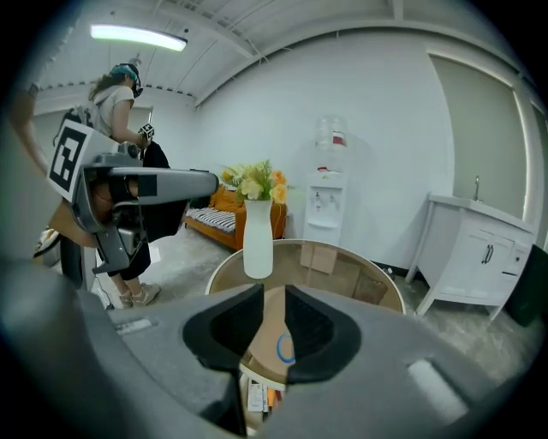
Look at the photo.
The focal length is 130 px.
Query: Estimate how far from the lens the spot at pixel (193,220) is.
Result: Roughly 157.1 cm from the viewpoint.
Query: How far is the spot at pixel (297,152) from me, looking through this camera?
Result: The spot at pixel (297,152) sits about 131.4 cm away.
Query: From the camera's point of view, is the spot at pixel (277,147) or the spot at pixel (324,153) farther away?
Result: That's the spot at pixel (277,147).
